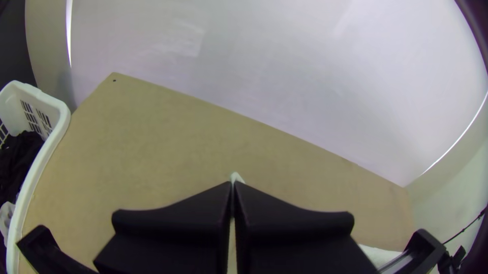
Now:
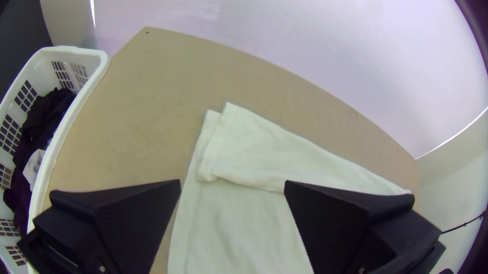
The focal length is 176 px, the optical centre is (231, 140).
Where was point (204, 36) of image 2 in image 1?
[180, 82]
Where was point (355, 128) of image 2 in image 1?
[349, 181]
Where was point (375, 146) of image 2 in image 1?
[369, 193]
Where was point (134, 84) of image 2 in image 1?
[94, 154]
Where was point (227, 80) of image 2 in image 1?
[206, 148]
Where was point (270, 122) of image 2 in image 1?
hidden
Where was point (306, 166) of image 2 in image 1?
hidden
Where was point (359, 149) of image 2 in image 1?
[355, 204]
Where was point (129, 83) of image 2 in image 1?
[89, 152]
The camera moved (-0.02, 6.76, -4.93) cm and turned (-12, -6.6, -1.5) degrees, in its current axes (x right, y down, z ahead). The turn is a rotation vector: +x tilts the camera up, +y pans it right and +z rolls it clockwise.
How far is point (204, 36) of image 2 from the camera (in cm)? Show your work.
Match in image 1: (180, 82)
Lens distortion: too large to triangulate
Depth: about 45.3 cm
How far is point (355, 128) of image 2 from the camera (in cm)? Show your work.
Match in image 1: (349, 181)
Lens distortion: too large to triangulate
Depth: about 37.7 cm
